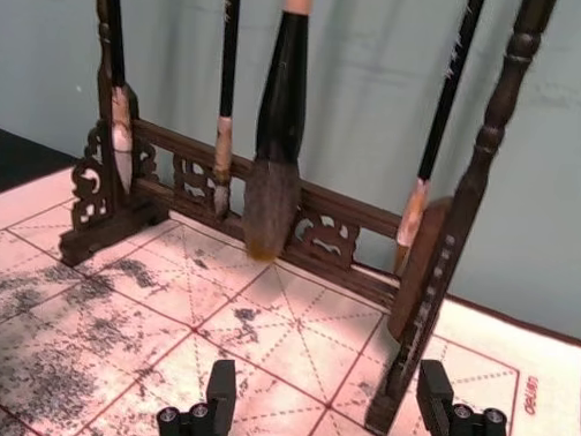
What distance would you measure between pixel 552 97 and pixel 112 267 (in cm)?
33.3

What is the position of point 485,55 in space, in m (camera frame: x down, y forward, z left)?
(-0.108, 0.300, -0.131)

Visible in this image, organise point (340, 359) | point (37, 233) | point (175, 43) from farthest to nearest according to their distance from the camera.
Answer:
point (175, 43) > point (37, 233) > point (340, 359)

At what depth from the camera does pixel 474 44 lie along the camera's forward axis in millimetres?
301

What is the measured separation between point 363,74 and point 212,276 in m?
0.192

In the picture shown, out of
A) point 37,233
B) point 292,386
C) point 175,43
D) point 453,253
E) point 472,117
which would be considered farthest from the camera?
point 175,43

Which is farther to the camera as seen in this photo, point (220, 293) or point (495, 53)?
point (220, 293)

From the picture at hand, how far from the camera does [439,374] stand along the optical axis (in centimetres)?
15.0

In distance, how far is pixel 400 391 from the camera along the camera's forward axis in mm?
246

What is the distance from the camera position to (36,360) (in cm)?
26.6

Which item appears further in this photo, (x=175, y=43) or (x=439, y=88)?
(x=175, y=43)

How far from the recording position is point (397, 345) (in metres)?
0.311

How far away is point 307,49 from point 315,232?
0.354ft

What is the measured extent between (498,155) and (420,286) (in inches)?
5.31

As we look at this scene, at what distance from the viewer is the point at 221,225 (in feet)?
1.034

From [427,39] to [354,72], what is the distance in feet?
0.187

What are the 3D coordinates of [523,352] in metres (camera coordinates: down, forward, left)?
(0.097, 0.317, -0.168)

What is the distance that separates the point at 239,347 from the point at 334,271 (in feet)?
0.263

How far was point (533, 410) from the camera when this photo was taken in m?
0.273

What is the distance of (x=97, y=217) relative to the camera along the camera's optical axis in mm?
354

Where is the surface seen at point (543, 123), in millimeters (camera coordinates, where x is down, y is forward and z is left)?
(-63, 298, -169)

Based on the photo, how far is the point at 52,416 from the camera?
9.31 inches
